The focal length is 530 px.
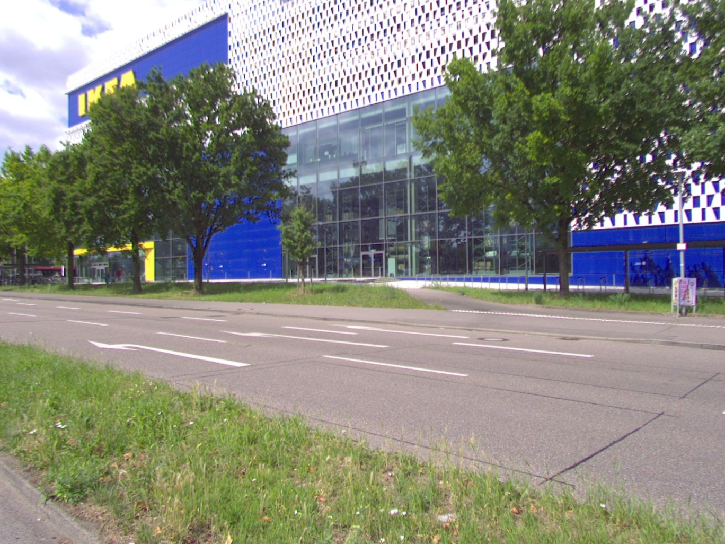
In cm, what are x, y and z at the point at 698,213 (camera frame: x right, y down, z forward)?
(2013, -340, 3145)

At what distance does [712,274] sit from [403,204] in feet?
104

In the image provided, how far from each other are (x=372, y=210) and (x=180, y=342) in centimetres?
4982

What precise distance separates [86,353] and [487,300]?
1796 centimetres

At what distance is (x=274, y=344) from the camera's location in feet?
36.9

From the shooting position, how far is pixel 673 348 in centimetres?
1154

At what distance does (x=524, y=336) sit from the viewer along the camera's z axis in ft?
46.1

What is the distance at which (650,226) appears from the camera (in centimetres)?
3315

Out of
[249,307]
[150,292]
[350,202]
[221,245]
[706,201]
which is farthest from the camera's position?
[350,202]

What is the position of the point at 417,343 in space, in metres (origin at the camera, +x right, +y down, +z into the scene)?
(1.23, 1.56, 11.88)

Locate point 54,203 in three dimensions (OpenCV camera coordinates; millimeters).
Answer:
(-21736, -4725, 37481)

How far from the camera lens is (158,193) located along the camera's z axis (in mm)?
34004

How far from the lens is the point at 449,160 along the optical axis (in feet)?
76.0

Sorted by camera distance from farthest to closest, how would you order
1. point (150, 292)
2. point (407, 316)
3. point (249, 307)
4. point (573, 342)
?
point (150, 292) > point (249, 307) > point (407, 316) > point (573, 342)

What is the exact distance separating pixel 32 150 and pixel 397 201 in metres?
39.2

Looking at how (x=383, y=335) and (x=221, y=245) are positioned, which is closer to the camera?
(x=383, y=335)

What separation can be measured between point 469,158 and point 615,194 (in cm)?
682

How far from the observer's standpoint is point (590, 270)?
116ft

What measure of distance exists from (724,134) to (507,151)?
7.28 metres

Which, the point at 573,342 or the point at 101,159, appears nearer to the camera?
the point at 573,342

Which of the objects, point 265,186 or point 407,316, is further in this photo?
point 265,186

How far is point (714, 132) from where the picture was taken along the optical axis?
63.4ft

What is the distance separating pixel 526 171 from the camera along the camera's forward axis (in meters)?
22.0
